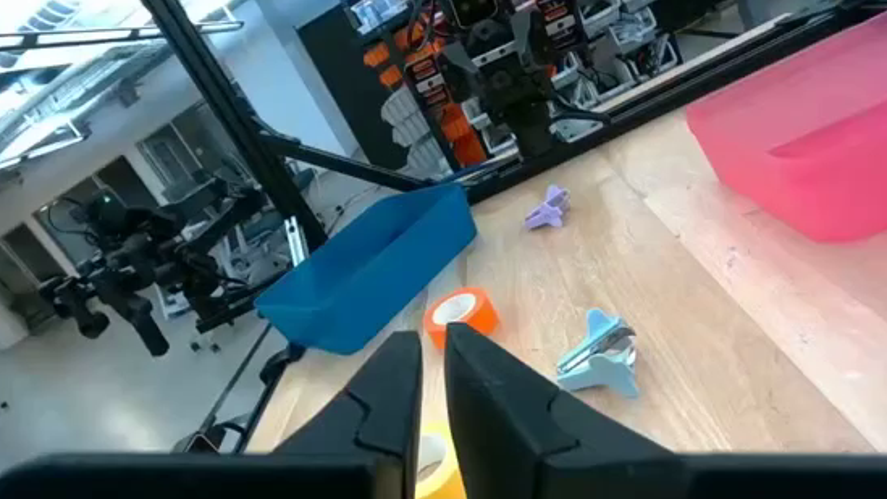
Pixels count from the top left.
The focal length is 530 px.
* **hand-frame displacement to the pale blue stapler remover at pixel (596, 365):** Right by 109 mm, then down by 101 mm, then forward by 149 mm
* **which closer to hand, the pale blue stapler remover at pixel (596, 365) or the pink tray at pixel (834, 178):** The pale blue stapler remover
